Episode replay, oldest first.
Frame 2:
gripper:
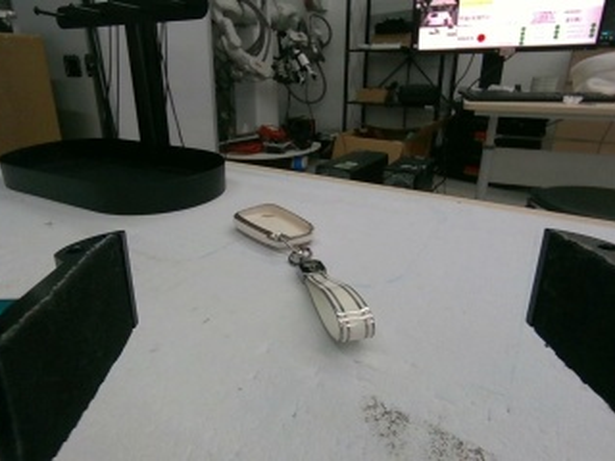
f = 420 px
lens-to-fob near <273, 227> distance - 32.5 cm
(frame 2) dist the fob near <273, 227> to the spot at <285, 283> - 7.3 cm
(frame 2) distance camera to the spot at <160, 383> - 17.9 cm
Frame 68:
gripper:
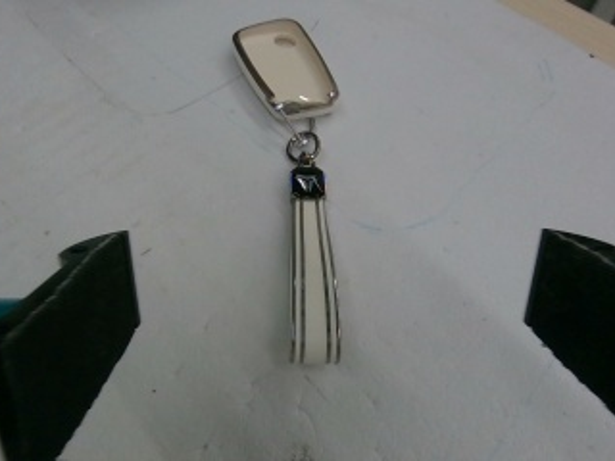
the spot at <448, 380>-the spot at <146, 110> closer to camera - the spot at <448, 380>
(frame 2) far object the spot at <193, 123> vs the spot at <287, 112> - the spot at <287, 112>
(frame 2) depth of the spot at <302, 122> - 341.2 cm
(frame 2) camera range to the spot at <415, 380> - 18.5 cm
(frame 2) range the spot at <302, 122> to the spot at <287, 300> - 330.1 cm
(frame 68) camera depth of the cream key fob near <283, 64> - 21.5 cm
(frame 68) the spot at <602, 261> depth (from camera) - 7.8 cm
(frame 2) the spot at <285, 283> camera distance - 26.3 cm
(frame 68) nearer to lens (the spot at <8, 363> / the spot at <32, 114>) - the spot at <8, 363>
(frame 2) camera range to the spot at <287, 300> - 24.4 cm
